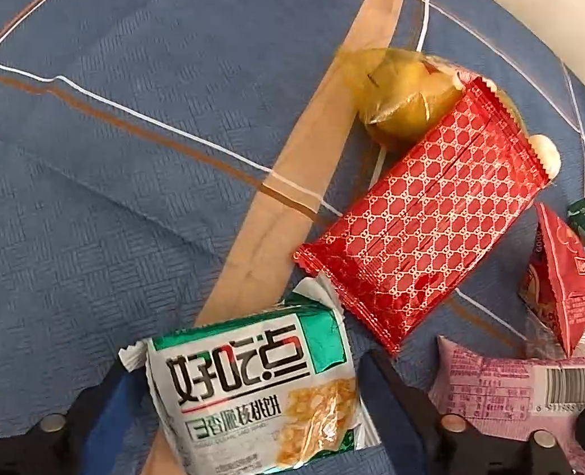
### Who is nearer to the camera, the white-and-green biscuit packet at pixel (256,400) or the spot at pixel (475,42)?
the white-and-green biscuit packet at pixel (256,400)

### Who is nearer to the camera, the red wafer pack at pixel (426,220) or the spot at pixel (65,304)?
the spot at pixel (65,304)

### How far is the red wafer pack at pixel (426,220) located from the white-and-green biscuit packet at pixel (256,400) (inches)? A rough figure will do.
4 in

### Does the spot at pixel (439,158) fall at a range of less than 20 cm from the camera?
yes

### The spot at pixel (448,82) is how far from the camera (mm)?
132 mm

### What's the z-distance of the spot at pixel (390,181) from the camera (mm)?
130 mm

